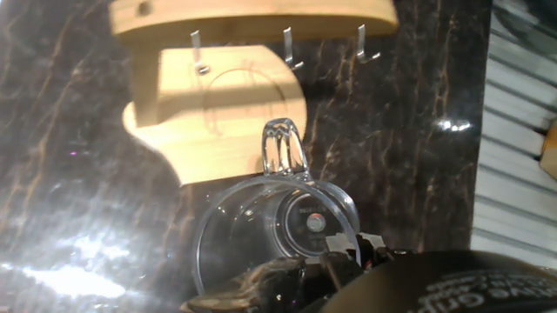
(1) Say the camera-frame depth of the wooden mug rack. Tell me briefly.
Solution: 43.7 centimeters or so.
